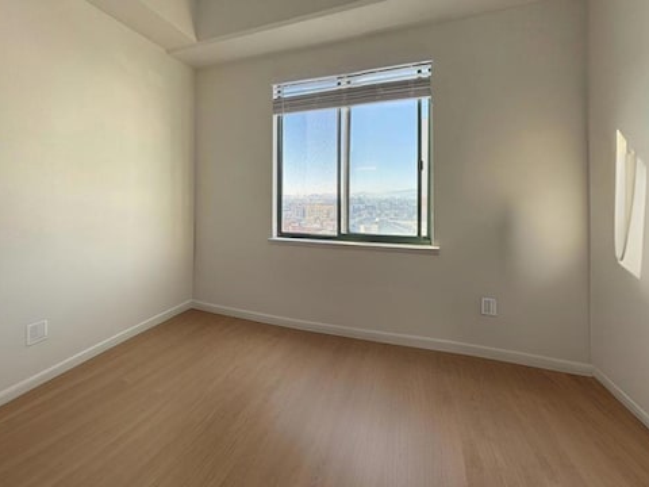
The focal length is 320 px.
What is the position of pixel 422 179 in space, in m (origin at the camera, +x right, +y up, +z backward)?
(0.83, 0.55, -2.79)

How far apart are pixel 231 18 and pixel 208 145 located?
1.20 m

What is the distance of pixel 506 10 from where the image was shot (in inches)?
96.2

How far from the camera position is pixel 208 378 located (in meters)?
2.22

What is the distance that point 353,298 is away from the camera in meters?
2.94

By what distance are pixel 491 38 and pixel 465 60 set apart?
0.21 metres

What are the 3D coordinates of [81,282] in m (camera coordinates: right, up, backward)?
(-1.84, -0.29, -2.35)

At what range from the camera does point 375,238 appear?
298 centimetres

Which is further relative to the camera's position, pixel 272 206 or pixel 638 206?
pixel 272 206

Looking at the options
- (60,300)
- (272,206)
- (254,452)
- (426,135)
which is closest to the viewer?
(254,452)

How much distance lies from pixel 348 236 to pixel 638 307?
199cm

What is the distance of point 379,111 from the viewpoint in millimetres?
2917

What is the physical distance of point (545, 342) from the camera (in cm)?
245

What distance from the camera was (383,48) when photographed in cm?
276

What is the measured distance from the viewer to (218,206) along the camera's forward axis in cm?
344

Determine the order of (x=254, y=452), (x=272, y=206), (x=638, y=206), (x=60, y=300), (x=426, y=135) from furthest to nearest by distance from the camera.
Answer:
(x=272, y=206)
(x=426, y=135)
(x=60, y=300)
(x=638, y=206)
(x=254, y=452)

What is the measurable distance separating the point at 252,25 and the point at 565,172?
2.71m

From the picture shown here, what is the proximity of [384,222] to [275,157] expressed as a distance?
1.29 metres

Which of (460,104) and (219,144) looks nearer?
(460,104)

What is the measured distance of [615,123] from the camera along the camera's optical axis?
2.03 metres

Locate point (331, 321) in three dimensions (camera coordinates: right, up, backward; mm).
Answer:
(59, -724, -3016)

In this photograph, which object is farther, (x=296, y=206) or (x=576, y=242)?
(x=296, y=206)

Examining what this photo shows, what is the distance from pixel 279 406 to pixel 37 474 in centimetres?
114
